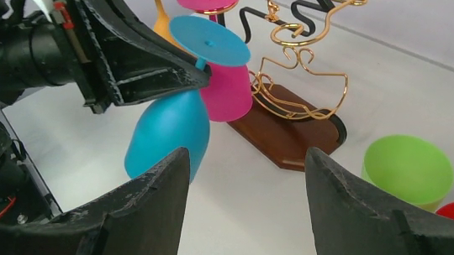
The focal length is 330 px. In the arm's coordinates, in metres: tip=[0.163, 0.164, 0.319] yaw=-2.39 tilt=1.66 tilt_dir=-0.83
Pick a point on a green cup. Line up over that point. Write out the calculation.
Green cup: at (403, 165)
Going straight down, the gripper lands: below the image
Gap right in the image ≈ 0.152 m
Gap up in the image ≈ 0.115 m
Image right, in the arm's axes = (cos(yaw), sin(yaw)) = (cos(-2.39), sin(-2.39)) = (-0.731, -0.683)
Image up, in the arm's axes = (-sin(yaw), cos(yaw)) = (0.683, -0.731)
Move = gap right * image right + gap up * image up = 0.152 * (-0.731, -0.683) + 0.115 * (0.683, -0.731) = (-0.033, -0.188) m
Goal = tip + move = (0.163, 0.164) + (-0.033, -0.188) = (0.130, -0.024) m
Distance to move = sqrt((-0.033)^2 + (-0.188)^2) = 0.191 m
Lined up before the move (within 0.02 m)? 0.191 >= 0.02, so no
